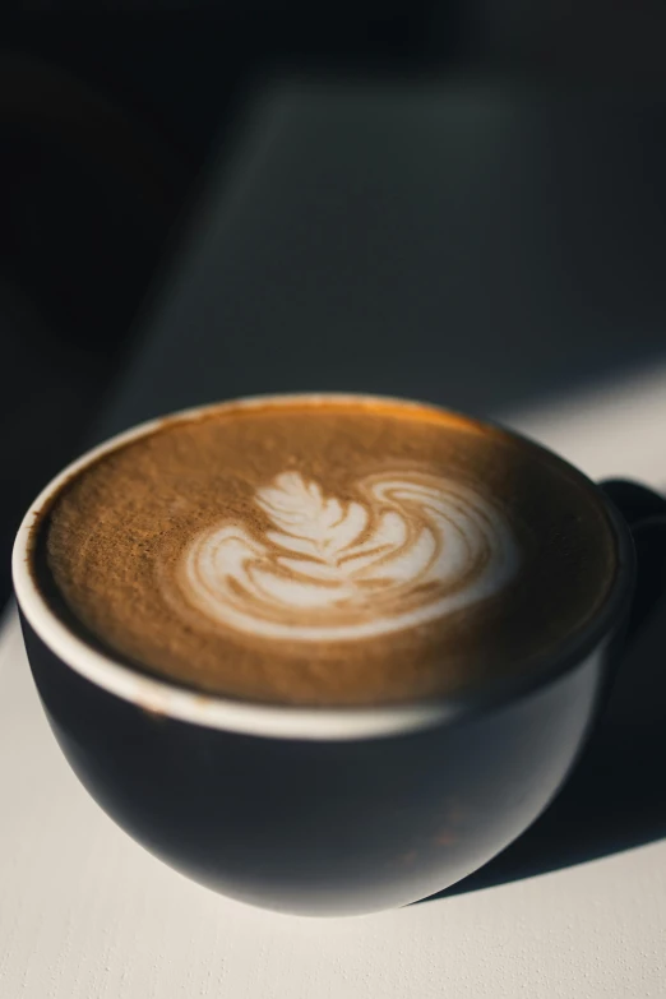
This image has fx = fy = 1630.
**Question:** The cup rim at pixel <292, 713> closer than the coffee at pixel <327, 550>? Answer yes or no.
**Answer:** Yes

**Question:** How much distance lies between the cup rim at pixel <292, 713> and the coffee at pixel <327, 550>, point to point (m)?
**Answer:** 0.055 meters

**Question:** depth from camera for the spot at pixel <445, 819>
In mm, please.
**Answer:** 244 millimeters

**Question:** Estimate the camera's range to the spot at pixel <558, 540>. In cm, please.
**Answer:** 27.8 centimeters

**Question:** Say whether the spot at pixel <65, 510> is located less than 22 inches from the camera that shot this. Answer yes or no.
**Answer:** Yes

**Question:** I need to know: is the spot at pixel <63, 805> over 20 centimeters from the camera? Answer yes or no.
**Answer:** Yes

